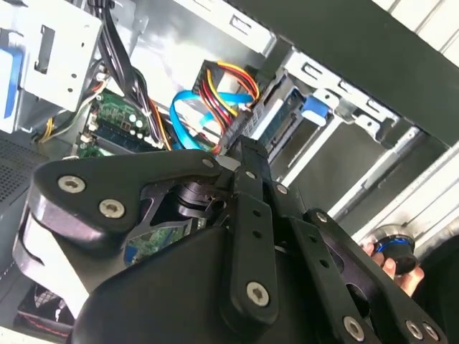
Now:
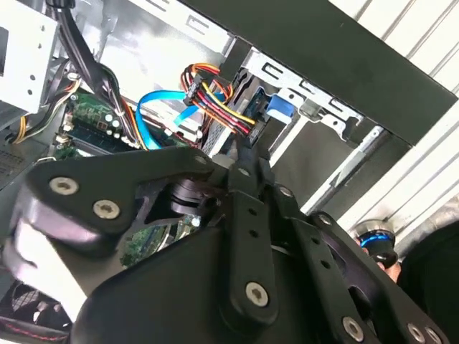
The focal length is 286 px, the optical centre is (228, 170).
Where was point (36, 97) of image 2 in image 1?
[75, 95]
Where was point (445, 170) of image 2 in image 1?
out of view
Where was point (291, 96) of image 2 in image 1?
[327, 96]
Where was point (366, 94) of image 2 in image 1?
[405, 94]
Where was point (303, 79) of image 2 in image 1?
[341, 79]
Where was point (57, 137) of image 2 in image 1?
[82, 137]
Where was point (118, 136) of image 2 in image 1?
[141, 136]
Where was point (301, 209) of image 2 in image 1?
[331, 210]
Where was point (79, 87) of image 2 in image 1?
[105, 88]
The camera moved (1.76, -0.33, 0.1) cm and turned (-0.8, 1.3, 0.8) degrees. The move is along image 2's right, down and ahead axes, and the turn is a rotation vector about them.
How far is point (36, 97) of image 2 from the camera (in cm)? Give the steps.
Same point in image 1: (75, 95)
Lens distortion: small
Corrected for the turn = (75, 95) rotated by (0.8, -1.3, -0.8) degrees = (65, 92)
Shift in x = 65 − 36 = 29 px
Pixels from centre = 65 − 228 = -163 px
Depth = (focal length × move right − pixels from centre × move ahead) / shift = (286 × 1.76 − (-163) × 0.1) / 29 = (503.36 − (-16.3)) / 29 = 519.66 / 29 = 17.9 cm
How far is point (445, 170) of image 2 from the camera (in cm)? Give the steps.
Same point in image 1: out of view, so can't triangulate
Depth by eye ≈ 40.2 cm
